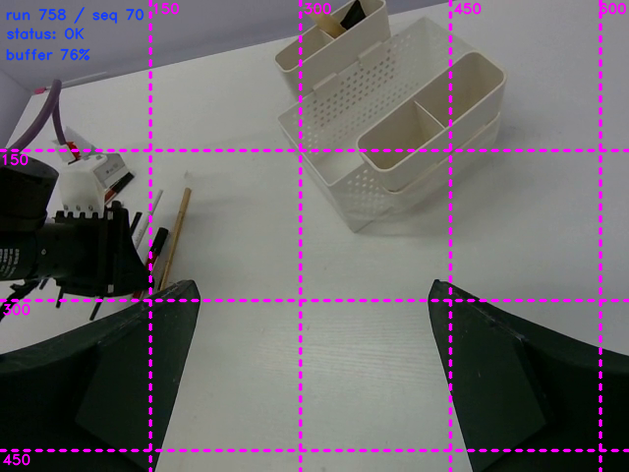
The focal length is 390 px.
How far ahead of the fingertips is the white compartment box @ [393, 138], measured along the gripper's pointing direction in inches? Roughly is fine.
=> 8 in
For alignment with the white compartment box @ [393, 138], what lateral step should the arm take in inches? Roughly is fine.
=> 3 in to the right
